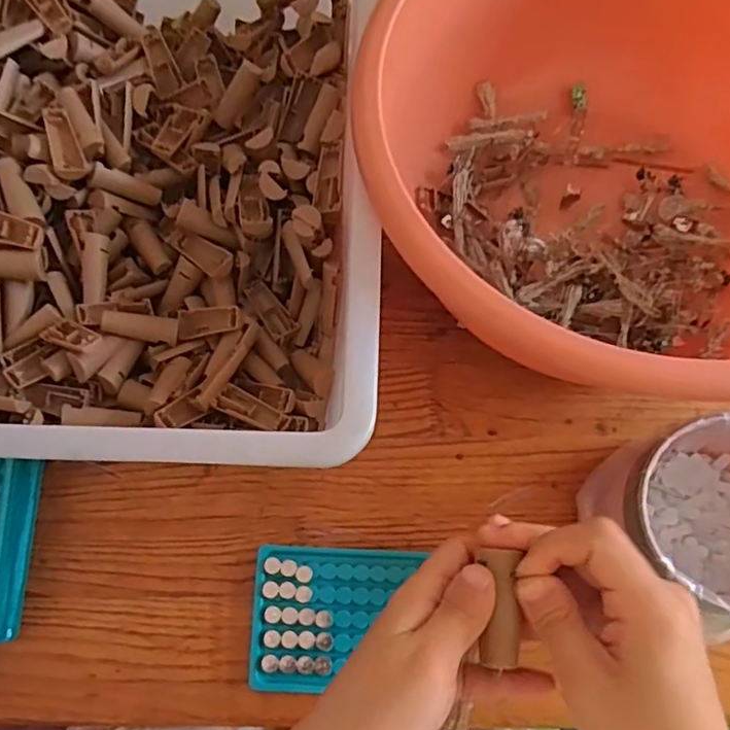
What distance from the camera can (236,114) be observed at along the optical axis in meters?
0.476

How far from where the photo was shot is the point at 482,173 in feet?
1.710

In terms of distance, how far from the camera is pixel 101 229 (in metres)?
0.440

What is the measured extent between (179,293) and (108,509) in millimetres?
164

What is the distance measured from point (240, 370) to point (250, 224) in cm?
9.7

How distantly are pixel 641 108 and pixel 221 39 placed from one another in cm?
33.3

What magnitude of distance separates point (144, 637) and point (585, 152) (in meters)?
0.494

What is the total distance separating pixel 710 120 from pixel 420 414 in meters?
0.311

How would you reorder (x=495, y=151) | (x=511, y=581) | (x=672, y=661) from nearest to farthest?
(x=672, y=661), (x=511, y=581), (x=495, y=151)

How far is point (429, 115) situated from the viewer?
0.527 m

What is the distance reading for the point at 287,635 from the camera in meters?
0.397

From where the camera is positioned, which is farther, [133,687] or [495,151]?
[495,151]

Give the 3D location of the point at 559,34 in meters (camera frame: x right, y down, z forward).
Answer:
(0.142, -0.241, 0.507)

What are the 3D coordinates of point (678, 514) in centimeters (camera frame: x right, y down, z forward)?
(20.4, 10.0, 41.4)

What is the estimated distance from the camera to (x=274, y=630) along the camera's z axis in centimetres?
39.7

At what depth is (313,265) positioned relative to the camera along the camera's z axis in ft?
1.402

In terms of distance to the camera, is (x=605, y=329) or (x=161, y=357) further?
(x=605, y=329)

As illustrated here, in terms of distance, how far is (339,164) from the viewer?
43.0 cm

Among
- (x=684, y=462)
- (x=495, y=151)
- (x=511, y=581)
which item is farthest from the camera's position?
(x=495, y=151)

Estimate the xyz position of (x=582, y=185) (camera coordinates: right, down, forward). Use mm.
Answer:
(168, -137, 523)

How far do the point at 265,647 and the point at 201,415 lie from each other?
160 millimetres

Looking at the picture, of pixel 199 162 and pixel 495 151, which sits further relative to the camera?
pixel 495 151

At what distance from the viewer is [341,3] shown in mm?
492
